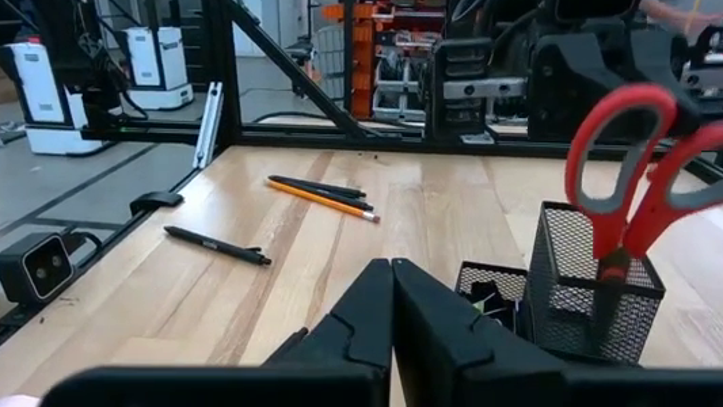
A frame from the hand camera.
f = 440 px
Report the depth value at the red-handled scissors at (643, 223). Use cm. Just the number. 21.4
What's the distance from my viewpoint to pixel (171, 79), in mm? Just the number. 3702
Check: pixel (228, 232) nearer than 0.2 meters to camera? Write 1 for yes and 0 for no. 0
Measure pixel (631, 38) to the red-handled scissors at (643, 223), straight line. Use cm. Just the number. 9.7
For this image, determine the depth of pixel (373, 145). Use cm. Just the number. 72.6
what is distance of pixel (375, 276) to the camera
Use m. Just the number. 0.092
